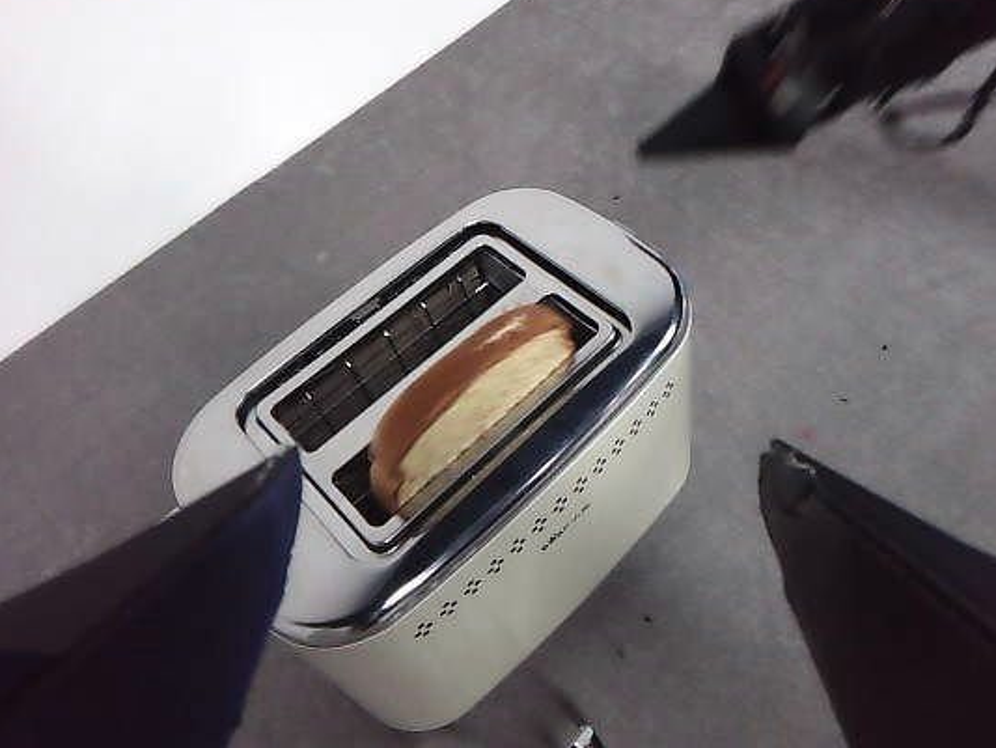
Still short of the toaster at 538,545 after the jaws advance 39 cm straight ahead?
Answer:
No.
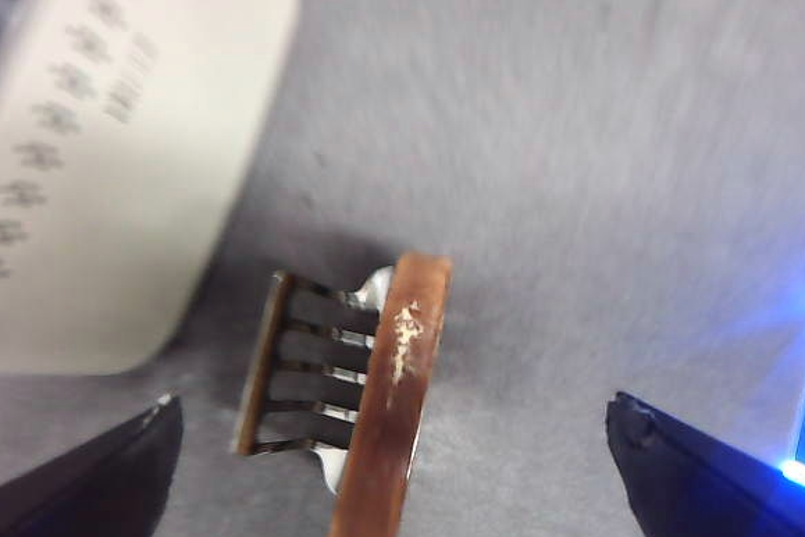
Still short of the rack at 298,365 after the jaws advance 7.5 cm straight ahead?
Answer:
Yes.
